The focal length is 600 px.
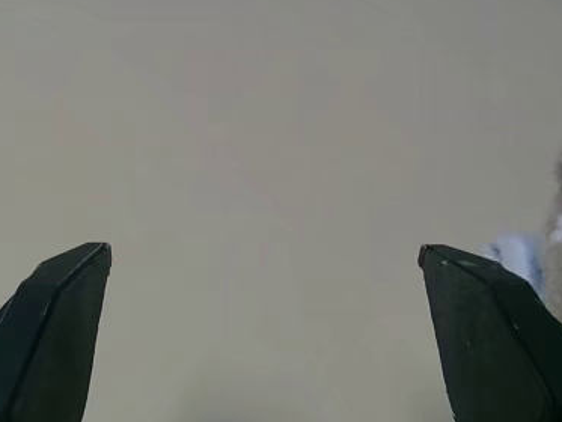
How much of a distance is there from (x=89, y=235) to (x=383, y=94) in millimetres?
202

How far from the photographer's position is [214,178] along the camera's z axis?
288mm

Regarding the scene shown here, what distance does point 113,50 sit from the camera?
1.277ft

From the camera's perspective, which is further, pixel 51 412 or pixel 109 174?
pixel 109 174

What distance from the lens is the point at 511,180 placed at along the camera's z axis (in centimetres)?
30.7

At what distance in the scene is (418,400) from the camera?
0.20 meters

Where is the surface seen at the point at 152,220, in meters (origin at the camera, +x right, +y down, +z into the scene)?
(-0.058, 0.004, 0.260)

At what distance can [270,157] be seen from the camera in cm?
30.6

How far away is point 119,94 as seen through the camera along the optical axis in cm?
34.5

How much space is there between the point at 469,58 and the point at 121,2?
26.2cm

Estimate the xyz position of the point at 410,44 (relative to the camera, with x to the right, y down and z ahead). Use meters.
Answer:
(0.088, -0.115, 0.424)

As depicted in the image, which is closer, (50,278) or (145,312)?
(50,278)

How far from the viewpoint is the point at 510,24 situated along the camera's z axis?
46.3 centimetres

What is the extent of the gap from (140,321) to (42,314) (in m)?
0.13

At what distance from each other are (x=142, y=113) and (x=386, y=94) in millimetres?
146

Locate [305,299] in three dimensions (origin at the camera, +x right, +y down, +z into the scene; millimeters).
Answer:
(9, 34, 233)

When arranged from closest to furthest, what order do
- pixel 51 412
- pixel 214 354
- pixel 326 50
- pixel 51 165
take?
1. pixel 51 412
2. pixel 214 354
3. pixel 51 165
4. pixel 326 50

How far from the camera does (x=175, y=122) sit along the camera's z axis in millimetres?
324

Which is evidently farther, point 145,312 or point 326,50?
point 326,50

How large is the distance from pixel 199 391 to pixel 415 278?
102 millimetres

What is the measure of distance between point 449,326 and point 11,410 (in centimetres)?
7.7

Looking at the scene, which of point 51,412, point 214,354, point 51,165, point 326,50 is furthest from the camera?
point 326,50

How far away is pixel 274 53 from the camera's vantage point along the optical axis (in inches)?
15.72
